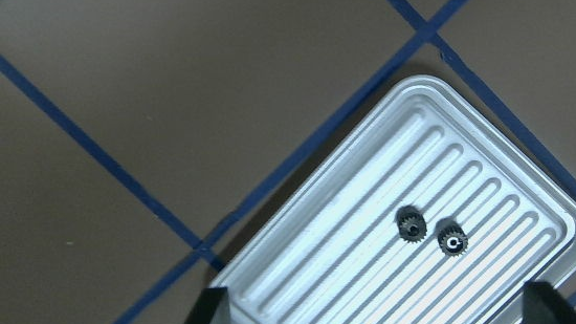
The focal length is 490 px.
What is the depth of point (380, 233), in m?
0.377
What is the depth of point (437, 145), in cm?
36.4
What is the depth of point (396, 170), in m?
0.368
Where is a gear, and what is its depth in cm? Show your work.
Pixel: (452, 240)
Edge pixels: (444, 228), (461, 253)
Apparent size = √((461 - 444)² + (253 - 228)²) = 30 px
Real size ≈ 2.4 cm
Depth = focal length · real size / apparent size = 490 · 2.4 / 30 = 39.2 cm
